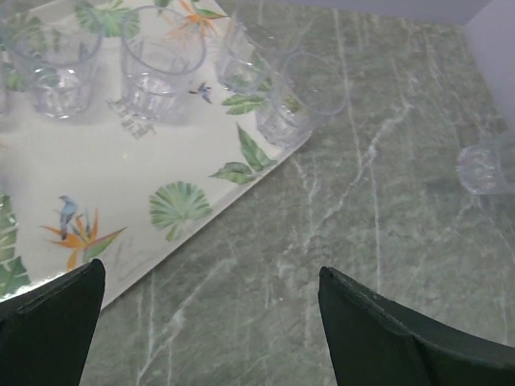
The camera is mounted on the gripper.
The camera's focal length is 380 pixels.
To bring the tool in line with the leaf-print tray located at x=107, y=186, nudge it left.
The gripper's remaining advance to be level with the marble is 2 inches.
